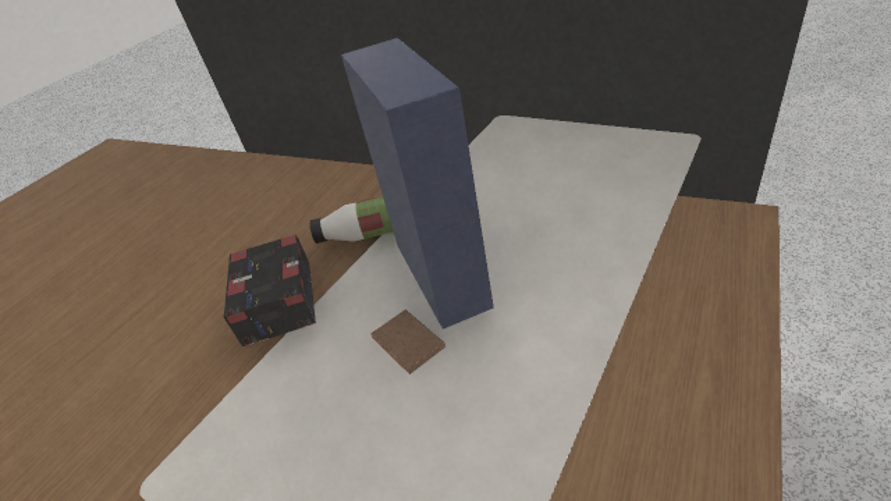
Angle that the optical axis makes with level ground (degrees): 39°
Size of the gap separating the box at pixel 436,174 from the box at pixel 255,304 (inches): 4.2 in
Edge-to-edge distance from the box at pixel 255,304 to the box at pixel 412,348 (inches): 2.8 in
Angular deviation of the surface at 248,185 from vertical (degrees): 90°
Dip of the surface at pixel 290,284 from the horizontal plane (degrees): 0°
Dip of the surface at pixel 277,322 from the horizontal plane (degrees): 90°
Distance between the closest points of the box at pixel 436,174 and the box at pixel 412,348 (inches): 0.5 in
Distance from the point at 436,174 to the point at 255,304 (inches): 9.5 in
